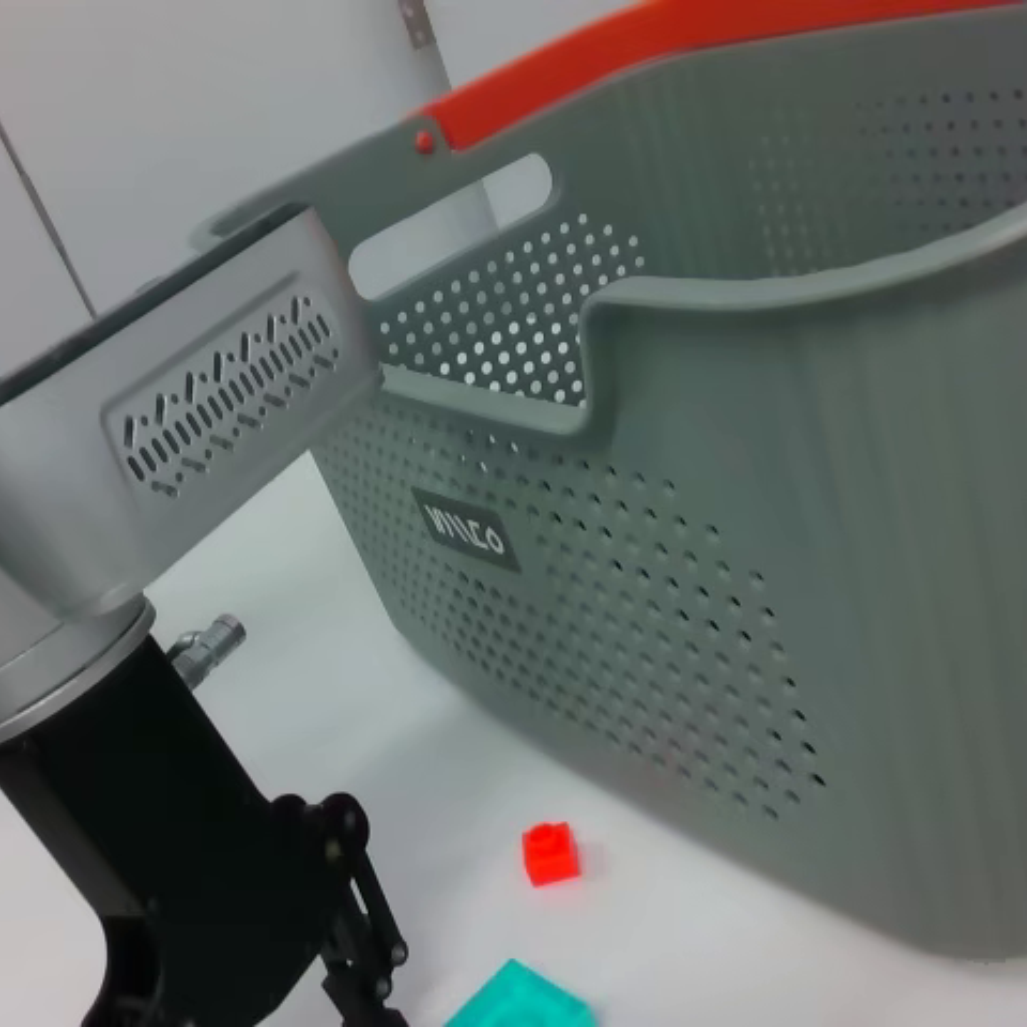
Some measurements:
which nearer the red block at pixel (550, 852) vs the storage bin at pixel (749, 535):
storage bin
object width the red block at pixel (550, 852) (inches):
0.7
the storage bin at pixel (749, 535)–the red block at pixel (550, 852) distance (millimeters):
161
